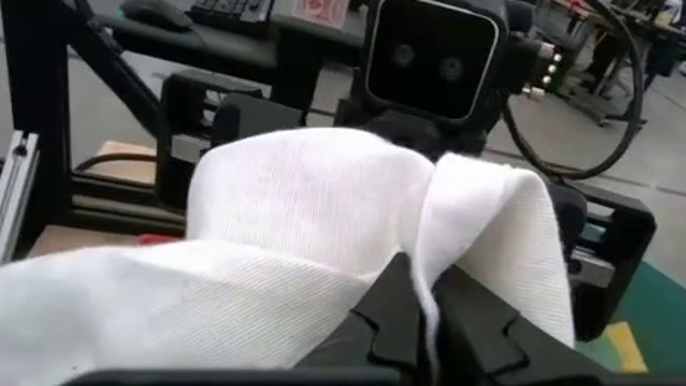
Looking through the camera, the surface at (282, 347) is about 99 millimetres away.
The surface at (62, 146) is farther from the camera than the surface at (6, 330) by 365 millimetres.
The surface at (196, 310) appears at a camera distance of 101 millimetres.
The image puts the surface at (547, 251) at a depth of 99 millimetres.
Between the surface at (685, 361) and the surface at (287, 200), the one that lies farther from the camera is the surface at (685, 361).
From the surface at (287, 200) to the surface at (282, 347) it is 34 millimetres.
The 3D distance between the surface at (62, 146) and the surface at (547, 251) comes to 497 millimetres.
